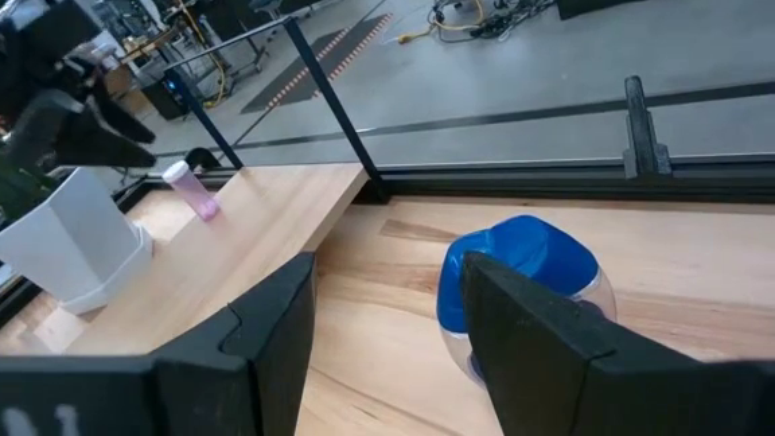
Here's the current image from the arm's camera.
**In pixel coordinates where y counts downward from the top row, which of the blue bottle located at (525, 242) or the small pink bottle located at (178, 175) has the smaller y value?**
The small pink bottle

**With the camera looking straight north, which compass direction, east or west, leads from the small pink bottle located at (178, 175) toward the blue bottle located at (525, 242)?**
East

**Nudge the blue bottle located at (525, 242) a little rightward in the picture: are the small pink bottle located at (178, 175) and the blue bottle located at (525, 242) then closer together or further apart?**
Further apart

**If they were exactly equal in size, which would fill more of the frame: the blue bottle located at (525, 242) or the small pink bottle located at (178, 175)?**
The blue bottle

